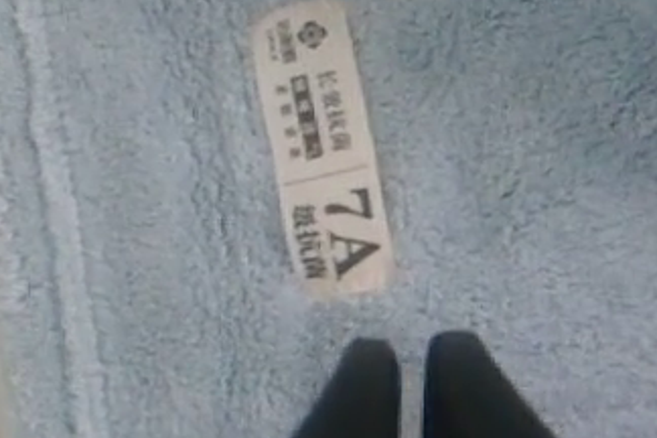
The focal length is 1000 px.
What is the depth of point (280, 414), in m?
0.19
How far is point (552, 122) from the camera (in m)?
0.19
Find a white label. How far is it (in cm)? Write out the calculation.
Position in the image: (303, 49)
Opposite edges: (294, 4), (349, 293)
Size in pixels = √((349 − 294)² + (293 − 4)²) = 294 px
Actual size ≈ 5.9 cm
Distance from the camera = focal length × actual size / size in pixels = 1000 × 5.9 / 294 = 20.1 cm
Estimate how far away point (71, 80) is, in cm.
20.8
